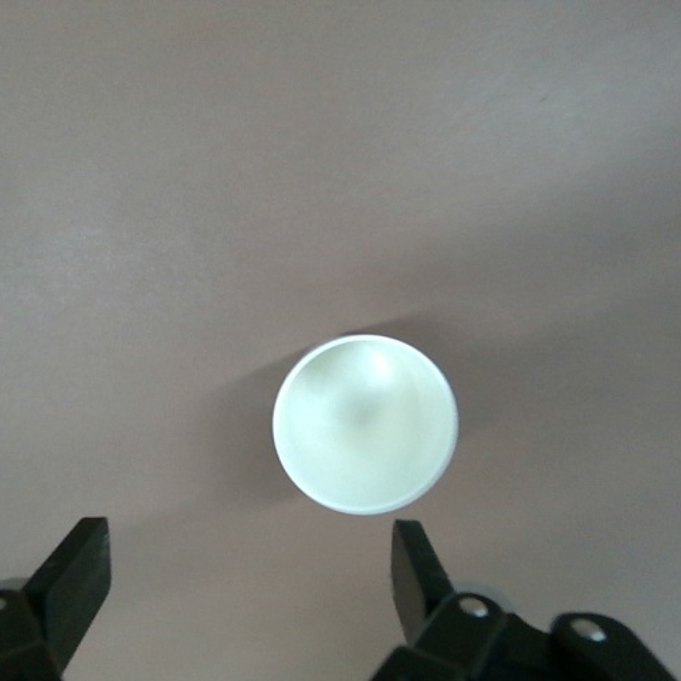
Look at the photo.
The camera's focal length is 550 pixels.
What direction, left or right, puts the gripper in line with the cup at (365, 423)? right
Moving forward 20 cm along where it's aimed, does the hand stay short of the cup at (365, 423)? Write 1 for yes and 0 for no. 0
